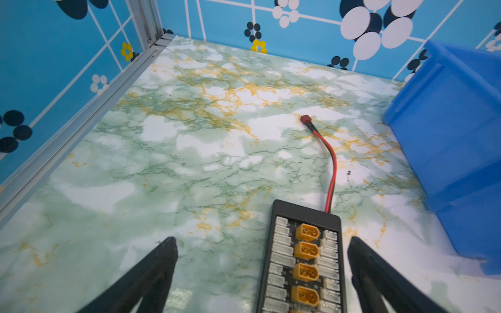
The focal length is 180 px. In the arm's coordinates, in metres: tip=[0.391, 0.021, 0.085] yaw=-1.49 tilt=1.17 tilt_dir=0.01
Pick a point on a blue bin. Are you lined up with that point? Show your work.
Blue bin: pixel (442, 115)
Spot straight below the gripper: (242, 268)
Error right in the picture ~ 0.230 m
Error up in the picture ~ 0.141 m
Picture right, in the arm's axes = (cos(yaw), sin(yaw)) = (cos(-1.49), sin(-1.49)) = (0.081, -0.997)
Picture up, in the arm's axes = (-sin(yaw), cos(yaw)) = (0.997, 0.081)
Move = error right * picture right + error up * picture up = 0.230 * (0.081, -0.997) + 0.141 * (0.997, 0.081) = (0.159, -0.218) m
New position = tip + move = (0.391, 0.021) + (0.159, -0.218) = (0.550, -0.197) m
Distance to move = sqrt(0.159**2 + (-0.218)**2) = 0.270 m
Lined up (within 0.02 m)? 0.270 >= 0.02, so no
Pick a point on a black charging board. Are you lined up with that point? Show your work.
Black charging board: pixel (298, 214)
Spot straight below the gripper: (242, 268)
Error right in the picture ~ 0.050 m
Error up in the picture ~ 0.040 m
Picture right, in the arm's axes = (cos(yaw), sin(yaw)) = (cos(-1.49), sin(-1.49)) = (0.081, -0.997)
Picture up, in the arm's axes = (-sin(yaw), cos(yaw)) = (0.997, 0.081)
Move = error right * picture right + error up * picture up = 0.050 * (0.081, -0.997) + 0.040 * (0.997, 0.081) = (0.044, -0.047) m
New position = tip + move = (0.391, 0.021) + (0.044, -0.047) = (0.435, -0.026) m
Distance to move = sqrt(0.044**2 + (-0.047)**2) = 0.064 m
Lined up (within 0.02 m)? 0.064 >= 0.02, so no
